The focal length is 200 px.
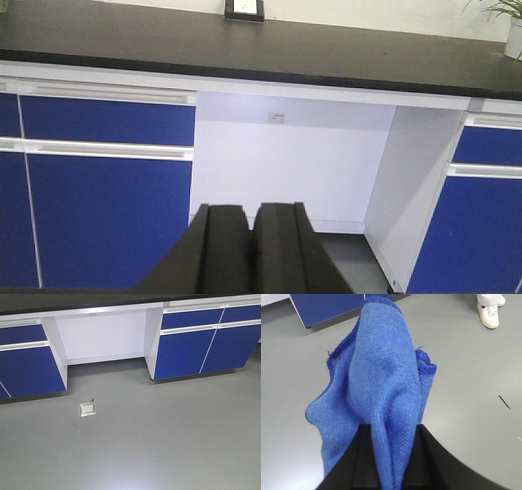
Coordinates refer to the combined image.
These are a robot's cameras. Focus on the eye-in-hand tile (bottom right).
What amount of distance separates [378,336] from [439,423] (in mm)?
1053

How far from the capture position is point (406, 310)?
1.51 metres

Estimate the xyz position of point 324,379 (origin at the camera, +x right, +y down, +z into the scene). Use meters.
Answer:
(-0.393, -0.032, 1.194)

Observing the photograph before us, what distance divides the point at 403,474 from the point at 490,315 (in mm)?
1600

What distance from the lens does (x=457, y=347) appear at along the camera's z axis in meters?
1.37

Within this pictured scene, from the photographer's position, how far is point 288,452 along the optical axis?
98.4cm

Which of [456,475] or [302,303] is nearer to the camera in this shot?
[456,475]

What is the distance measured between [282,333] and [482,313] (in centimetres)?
138.1

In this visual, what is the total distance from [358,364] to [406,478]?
0.07 metres

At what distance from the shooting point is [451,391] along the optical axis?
1.21m

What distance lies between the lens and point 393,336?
0.12m

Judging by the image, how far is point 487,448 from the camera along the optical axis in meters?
1.06

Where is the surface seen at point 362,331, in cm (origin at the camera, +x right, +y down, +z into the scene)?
(-1.7, -3.2, 12.3)

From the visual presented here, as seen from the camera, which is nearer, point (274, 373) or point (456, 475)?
point (456, 475)

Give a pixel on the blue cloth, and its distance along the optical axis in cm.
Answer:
(379, 375), 11.1 cm

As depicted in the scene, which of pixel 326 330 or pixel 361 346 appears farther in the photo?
pixel 326 330

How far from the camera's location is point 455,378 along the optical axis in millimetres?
1253

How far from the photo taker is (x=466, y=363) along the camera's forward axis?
4.312ft
